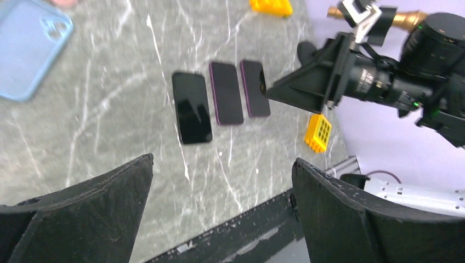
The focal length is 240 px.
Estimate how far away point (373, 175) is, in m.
0.80
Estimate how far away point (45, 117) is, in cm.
33.2
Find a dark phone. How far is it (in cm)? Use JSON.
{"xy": [250, 67], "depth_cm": 59.0}
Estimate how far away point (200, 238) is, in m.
0.44
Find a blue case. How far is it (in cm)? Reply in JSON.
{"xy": [36, 27], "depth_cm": 34.5}
